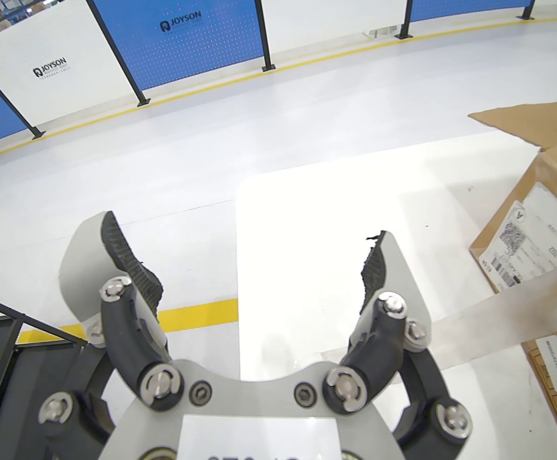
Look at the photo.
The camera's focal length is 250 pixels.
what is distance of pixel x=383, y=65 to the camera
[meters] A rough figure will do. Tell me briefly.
That's 2.2m.
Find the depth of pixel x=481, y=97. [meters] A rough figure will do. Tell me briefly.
Its depth is about 1.7m.
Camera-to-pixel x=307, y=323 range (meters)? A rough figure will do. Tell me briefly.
I'd say 0.3m.
